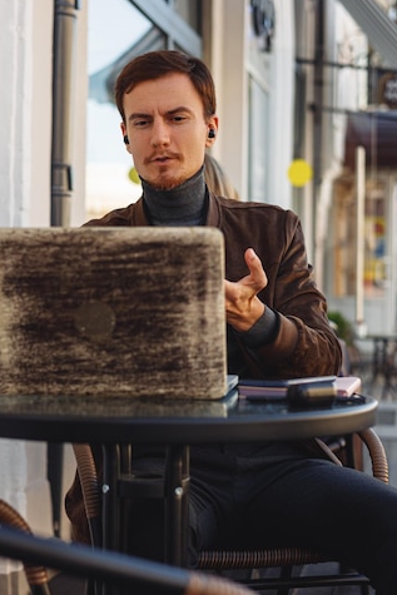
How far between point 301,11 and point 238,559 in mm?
10566

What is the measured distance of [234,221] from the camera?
8.90ft

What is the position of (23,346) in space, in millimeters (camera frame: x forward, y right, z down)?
(1888, -289, 80)

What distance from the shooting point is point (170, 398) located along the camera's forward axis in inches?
73.2

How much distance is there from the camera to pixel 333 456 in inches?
102

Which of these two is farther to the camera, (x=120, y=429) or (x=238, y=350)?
(x=238, y=350)

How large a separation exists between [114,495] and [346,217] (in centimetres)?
2088

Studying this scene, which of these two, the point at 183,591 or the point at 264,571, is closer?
the point at 183,591

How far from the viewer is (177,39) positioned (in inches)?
261

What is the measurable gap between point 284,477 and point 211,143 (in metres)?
0.84

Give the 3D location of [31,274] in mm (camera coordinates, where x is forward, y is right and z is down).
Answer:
(1848, -269, -36)

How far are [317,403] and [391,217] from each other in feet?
67.7

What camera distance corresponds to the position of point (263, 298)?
2.65 m

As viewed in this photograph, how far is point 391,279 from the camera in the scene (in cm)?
2094

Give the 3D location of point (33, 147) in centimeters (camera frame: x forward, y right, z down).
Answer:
(396, -57, -52)

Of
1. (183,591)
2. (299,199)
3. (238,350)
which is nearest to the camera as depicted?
(183,591)

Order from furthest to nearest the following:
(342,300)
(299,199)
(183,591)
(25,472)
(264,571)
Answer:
(342,300)
(299,199)
(264,571)
(25,472)
(183,591)

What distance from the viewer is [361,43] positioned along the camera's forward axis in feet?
65.2

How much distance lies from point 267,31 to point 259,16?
0.55m

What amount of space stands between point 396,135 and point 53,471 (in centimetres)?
1497

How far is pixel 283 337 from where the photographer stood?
2318 mm

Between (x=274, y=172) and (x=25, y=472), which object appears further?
(x=274, y=172)

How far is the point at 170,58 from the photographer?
2533mm
